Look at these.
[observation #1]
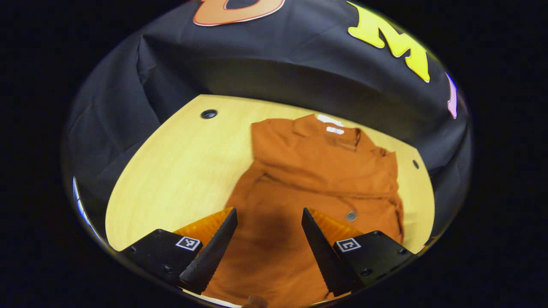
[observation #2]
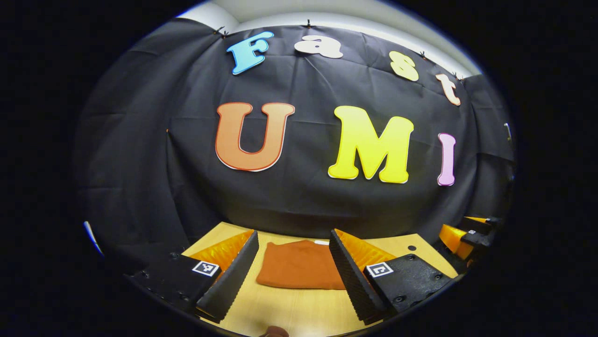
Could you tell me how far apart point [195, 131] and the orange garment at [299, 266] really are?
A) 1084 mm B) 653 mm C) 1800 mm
B) 653 mm
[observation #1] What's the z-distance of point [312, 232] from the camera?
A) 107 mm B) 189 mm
A) 107 mm
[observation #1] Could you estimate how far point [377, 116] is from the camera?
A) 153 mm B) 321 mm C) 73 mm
B) 321 mm
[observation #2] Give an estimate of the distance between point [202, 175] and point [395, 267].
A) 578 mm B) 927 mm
A) 578 mm
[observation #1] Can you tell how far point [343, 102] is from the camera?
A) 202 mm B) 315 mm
B) 315 mm
